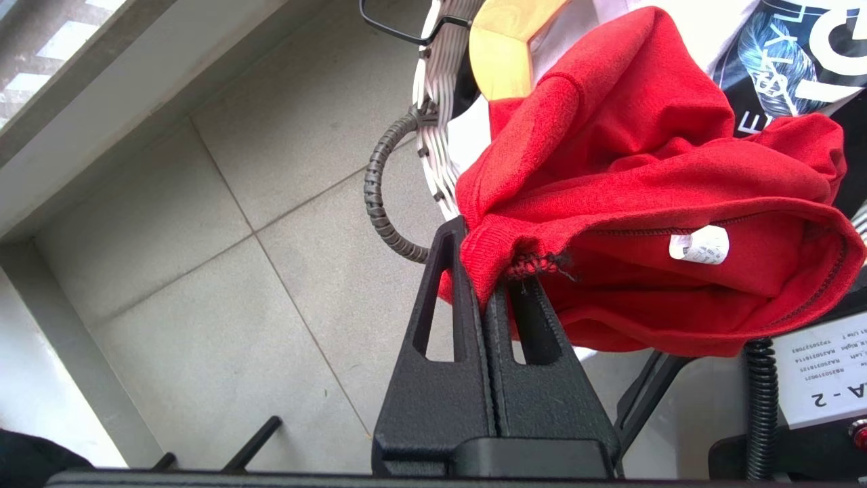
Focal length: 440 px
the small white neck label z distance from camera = 6.3 inches
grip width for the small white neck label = 0.5 inches
